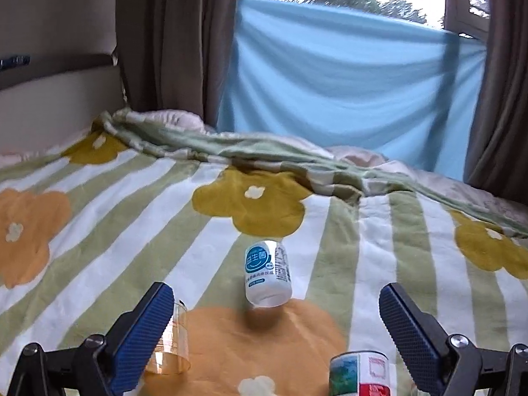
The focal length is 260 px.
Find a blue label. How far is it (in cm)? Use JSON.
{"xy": [258, 256], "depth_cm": 34.6}
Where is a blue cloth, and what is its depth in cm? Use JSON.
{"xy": [327, 75], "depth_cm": 92.1}
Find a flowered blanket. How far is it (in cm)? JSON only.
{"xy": [55, 244], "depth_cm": 36.5}
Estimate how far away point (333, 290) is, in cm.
37.2
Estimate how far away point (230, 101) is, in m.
1.082
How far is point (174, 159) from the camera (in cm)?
66.9
